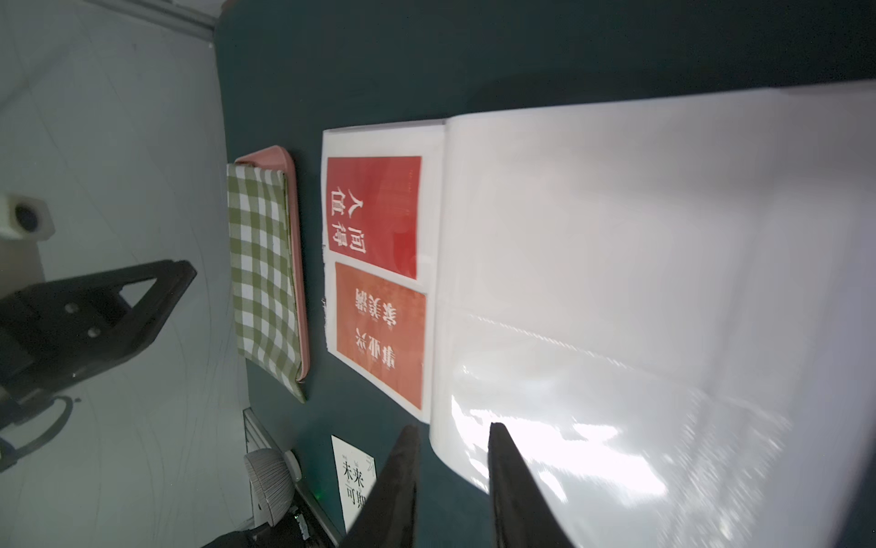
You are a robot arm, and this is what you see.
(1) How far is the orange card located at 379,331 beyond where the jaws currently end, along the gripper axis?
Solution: 7.3 inches in the pointing direction.
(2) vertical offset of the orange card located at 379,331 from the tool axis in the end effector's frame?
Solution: Move 3.9 inches down.
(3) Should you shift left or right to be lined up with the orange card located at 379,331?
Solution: Going by the photo, left.
